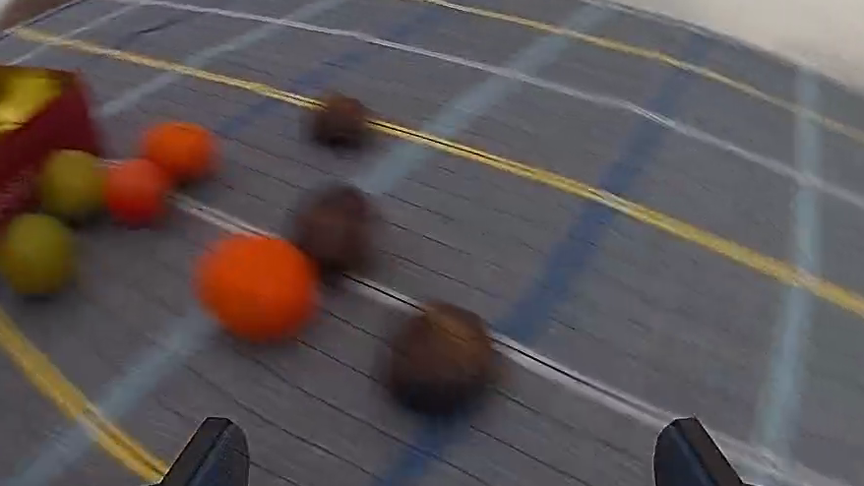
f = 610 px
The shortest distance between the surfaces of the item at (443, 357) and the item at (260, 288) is 3.4 cm.
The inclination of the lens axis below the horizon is 40°.
